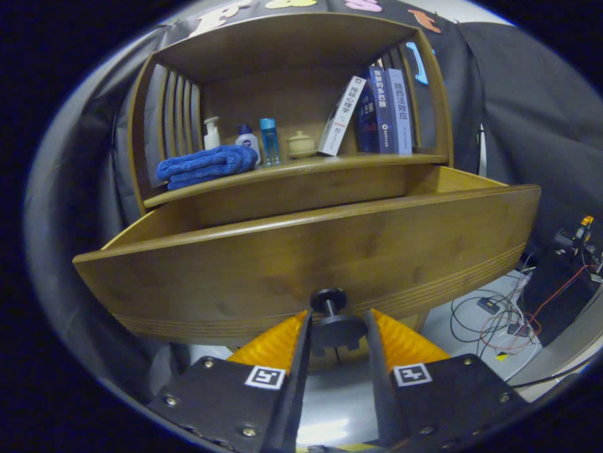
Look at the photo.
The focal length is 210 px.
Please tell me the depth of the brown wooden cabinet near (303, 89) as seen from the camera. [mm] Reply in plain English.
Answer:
The camera is separated from the brown wooden cabinet near (303, 89) by 519 mm.
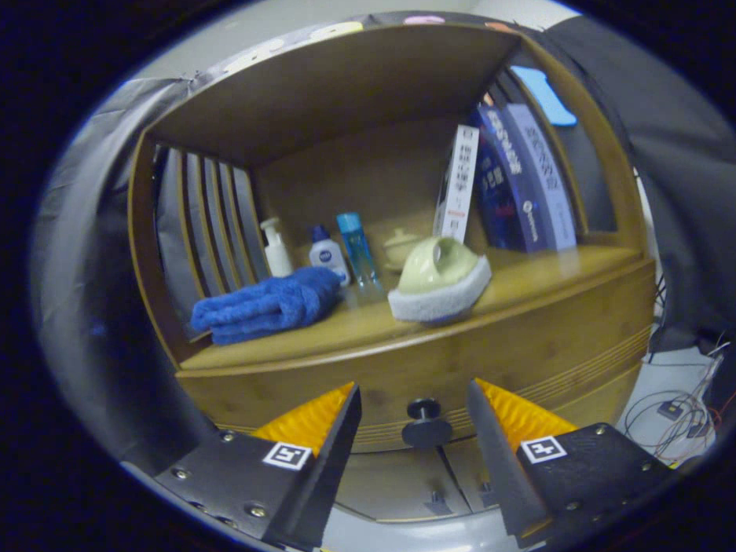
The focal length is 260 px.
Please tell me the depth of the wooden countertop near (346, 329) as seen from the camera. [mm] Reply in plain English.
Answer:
The camera is separated from the wooden countertop near (346, 329) by 218 mm.
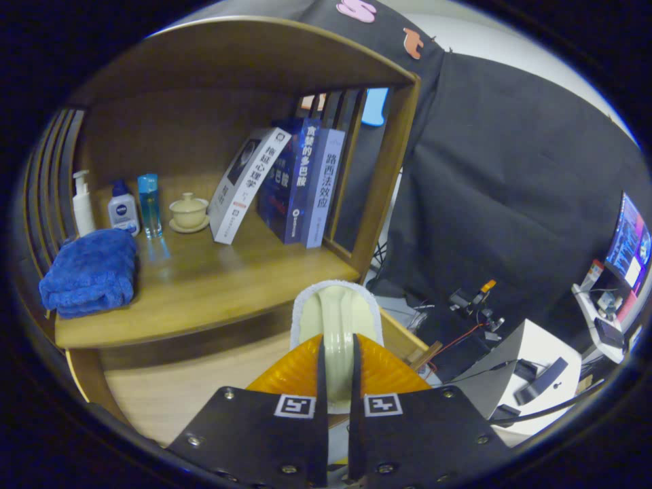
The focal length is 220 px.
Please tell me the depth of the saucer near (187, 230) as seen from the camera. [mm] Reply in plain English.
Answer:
The camera is separated from the saucer near (187, 230) by 374 mm.
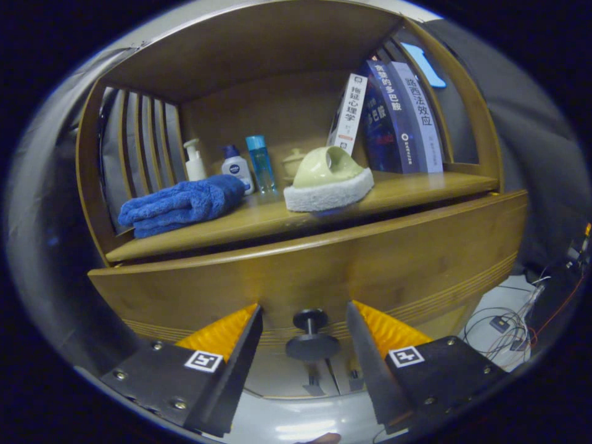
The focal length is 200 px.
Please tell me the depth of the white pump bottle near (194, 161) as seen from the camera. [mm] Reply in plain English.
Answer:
The camera is separated from the white pump bottle near (194, 161) by 406 mm.
